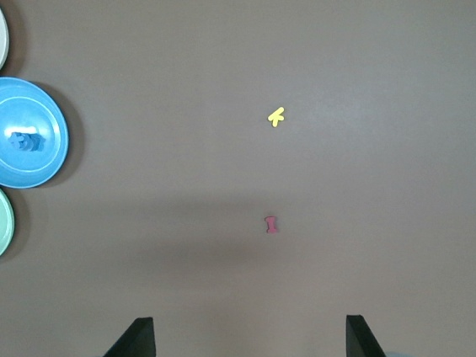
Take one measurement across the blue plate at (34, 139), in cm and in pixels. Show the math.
Actual size: about 18.4 cm
Edges: (34, 85), (34, 186)
Size in the image = 186 - 85 = 101 px
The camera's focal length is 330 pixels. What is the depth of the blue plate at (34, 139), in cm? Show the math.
Distance from the camera = focal length * actual size / size in the image = 330 * 18.4 / 101 = 60.1 cm
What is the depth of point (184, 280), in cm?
65.5
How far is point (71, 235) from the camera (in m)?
0.647
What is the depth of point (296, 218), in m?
0.627
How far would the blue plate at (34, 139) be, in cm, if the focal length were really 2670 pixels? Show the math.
Distance from the camera = focal length * actual size / size in the image = 2670 * 18.4 / 101 = 486.4 cm
